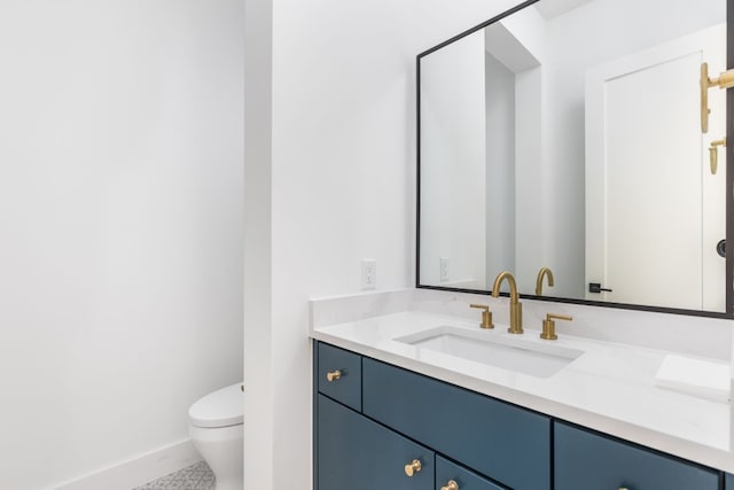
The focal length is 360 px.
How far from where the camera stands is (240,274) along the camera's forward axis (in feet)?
6.97

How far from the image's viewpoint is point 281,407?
1.16 meters

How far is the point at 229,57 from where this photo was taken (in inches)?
81.7

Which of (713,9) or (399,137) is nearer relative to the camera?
(713,9)

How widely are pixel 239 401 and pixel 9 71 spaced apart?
1651 mm

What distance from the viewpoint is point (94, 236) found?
165 cm

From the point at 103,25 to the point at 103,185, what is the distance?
2.39ft

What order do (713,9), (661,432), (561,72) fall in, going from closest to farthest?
(661,432)
(713,9)
(561,72)

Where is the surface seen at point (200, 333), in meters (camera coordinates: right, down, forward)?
(-0.91, 0.48, 1.97)

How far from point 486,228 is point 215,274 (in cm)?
148

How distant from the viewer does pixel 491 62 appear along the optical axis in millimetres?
1388

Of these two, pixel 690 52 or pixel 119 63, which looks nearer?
pixel 690 52

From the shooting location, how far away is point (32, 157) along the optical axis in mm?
1499

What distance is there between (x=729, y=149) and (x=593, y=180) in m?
0.30

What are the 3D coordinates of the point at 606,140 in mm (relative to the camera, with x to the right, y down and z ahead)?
(715, -312, 1084)

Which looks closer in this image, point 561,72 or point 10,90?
point 561,72

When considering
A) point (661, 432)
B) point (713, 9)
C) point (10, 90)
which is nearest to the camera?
point (661, 432)

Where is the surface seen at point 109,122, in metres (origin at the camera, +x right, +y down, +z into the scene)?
(-1.20, -0.57, 1.69)

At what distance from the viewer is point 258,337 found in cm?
119

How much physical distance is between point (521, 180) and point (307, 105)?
794 mm

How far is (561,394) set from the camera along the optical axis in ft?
2.25

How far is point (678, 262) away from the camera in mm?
940

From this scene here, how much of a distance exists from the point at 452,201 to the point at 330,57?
0.72 meters
